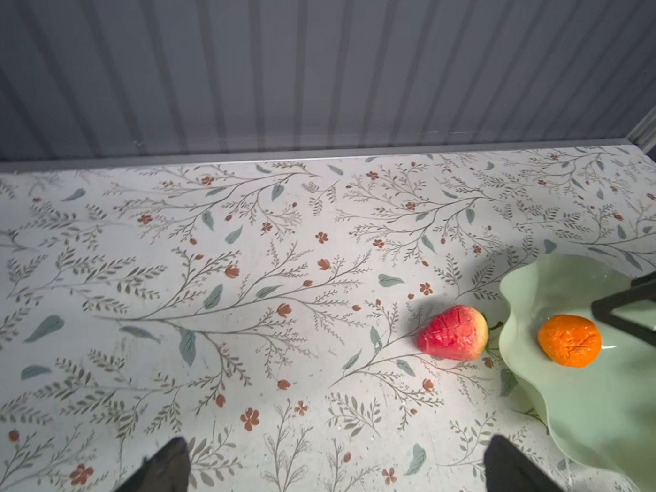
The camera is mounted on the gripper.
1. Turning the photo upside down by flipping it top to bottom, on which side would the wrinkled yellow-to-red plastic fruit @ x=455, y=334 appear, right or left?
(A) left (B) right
B
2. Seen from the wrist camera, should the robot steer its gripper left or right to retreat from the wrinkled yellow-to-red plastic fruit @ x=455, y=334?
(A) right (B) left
B
